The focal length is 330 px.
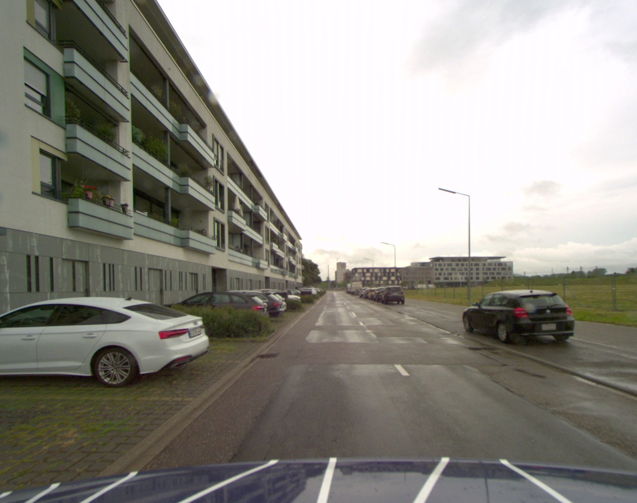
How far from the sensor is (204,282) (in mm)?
26184

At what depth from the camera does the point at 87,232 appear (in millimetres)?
13618

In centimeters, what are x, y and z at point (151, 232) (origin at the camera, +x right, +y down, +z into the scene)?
(-928, -97, 1932)

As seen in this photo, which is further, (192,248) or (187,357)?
(192,248)

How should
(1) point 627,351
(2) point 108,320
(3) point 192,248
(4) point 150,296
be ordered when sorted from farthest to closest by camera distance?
(3) point 192,248 → (4) point 150,296 → (1) point 627,351 → (2) point 108,320

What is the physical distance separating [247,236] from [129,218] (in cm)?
2503

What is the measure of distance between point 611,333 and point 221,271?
2867 cm

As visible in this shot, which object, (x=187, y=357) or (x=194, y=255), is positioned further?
(x=194, y=255)

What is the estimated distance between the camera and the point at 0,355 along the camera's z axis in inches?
203

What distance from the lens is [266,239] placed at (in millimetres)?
50429

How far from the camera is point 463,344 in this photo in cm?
975

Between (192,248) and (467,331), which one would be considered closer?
(467,331)

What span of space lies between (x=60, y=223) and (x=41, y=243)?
3.70 ft

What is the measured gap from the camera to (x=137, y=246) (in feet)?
57.5

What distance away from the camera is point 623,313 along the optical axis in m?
15.9

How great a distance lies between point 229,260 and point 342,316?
16.7 m

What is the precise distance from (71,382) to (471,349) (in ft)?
29.7

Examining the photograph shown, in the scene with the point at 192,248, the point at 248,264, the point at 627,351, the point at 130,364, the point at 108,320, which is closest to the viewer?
the point at 130,364

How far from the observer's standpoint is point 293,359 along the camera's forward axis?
301 inches

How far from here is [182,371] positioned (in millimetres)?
5383

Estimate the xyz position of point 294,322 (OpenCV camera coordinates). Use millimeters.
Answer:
(-1141, 3484, 15913)

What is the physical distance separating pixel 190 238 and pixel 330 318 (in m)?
11.6

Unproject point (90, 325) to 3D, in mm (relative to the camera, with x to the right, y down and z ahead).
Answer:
(-3641, 1207, 5399)
